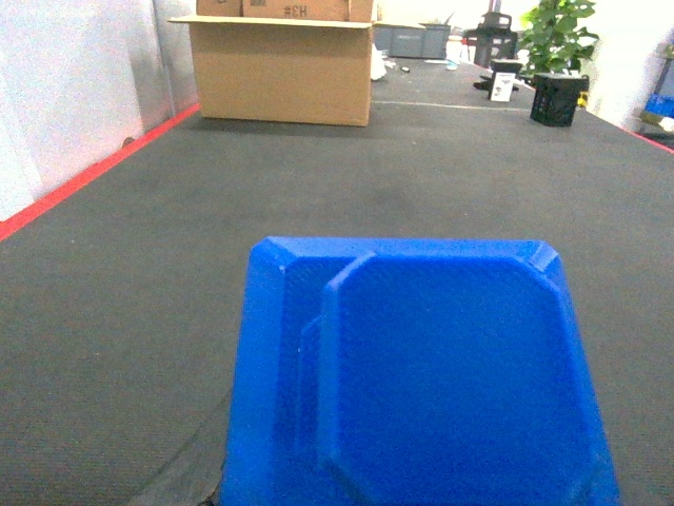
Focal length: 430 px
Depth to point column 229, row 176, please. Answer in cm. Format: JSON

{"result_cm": 80.7}

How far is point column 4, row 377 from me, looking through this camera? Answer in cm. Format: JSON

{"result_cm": 36.8}

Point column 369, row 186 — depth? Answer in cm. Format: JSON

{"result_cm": 78.8}

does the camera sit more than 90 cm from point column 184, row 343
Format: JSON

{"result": false}

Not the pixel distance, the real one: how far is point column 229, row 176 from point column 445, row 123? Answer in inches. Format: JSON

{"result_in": 28.2}

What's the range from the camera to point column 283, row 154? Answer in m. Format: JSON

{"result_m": 0.933}

